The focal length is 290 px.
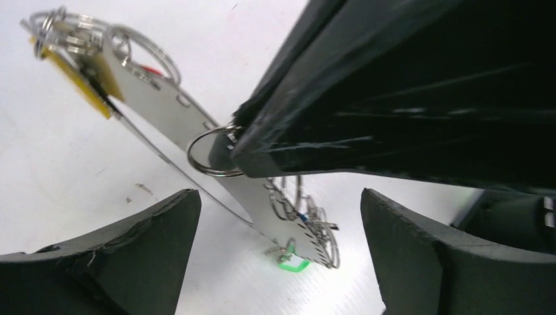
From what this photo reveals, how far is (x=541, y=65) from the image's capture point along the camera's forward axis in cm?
4.2

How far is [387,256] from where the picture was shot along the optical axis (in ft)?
0.368

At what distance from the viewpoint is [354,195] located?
0.946 ft

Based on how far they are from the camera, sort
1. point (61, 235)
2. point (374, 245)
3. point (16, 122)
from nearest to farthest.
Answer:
point (374, 245), point (61, 235), point (16, 122)

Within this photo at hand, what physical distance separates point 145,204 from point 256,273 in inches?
4.56

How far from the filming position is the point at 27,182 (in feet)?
0.798

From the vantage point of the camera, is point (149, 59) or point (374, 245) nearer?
point (374, 245)

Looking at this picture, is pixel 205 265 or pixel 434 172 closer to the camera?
pixel 434 172

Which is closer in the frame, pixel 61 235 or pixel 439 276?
pixel 439 276

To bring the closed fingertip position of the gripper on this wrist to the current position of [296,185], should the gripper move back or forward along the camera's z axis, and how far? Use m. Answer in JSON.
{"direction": "forward", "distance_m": 0.132}

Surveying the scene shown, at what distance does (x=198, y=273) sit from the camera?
0.801 ft

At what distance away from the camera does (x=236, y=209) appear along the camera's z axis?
0.869 feet

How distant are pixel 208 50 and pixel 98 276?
11.11 inches

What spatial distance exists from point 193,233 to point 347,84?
11.7 cm

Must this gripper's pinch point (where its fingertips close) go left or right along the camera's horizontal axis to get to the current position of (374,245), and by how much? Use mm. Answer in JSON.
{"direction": "right", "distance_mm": 43}

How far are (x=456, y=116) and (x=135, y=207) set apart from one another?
263 millimetres

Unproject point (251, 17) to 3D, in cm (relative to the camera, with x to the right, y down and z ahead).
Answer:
(-3.5, -16.5, 32.8)

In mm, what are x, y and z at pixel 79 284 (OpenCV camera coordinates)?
(-45, 28, 62)

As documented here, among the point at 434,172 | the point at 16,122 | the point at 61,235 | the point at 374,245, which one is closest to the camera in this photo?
the point at 434,172

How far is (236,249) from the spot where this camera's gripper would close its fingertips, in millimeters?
128

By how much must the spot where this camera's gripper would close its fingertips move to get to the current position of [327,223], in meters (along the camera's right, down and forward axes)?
(0.044, 0.041, 0.117)

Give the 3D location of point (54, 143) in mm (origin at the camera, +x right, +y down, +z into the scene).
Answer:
(-207, -15, 256)

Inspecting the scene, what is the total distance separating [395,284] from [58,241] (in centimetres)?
26.3

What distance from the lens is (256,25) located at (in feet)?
1.069

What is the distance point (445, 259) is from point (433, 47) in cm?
5.5

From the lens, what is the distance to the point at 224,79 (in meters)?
0.300

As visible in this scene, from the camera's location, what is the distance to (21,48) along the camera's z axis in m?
0.276
